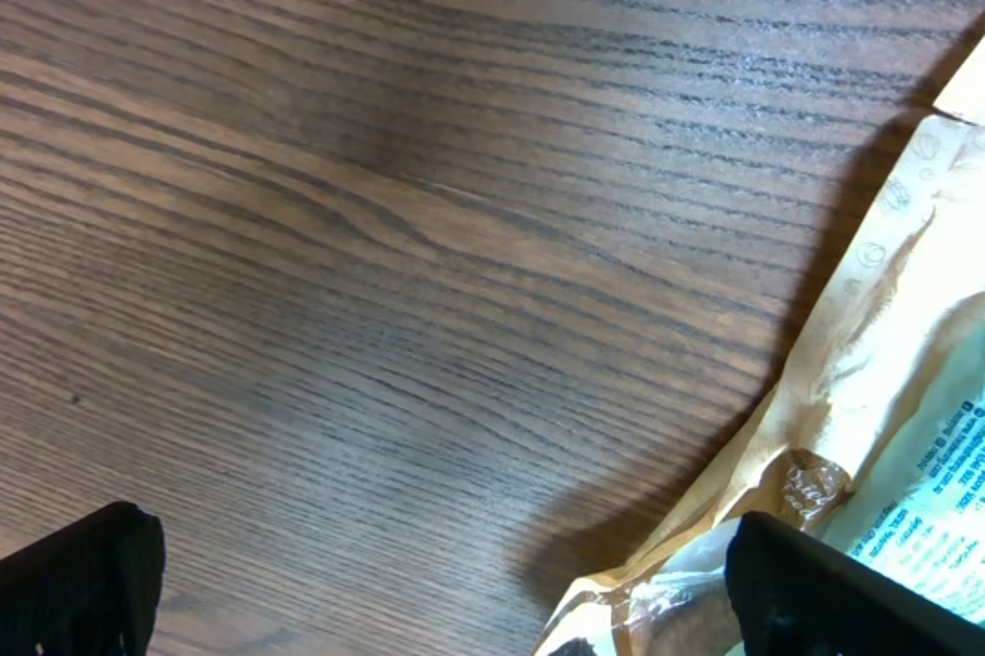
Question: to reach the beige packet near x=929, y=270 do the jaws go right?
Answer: Yes.

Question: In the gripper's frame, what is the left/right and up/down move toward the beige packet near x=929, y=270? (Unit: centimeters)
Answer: Shift 11 centimeters to the right and 3 centimeters up.

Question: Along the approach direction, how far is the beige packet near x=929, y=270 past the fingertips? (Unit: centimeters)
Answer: About 5 centimeters, forward only.

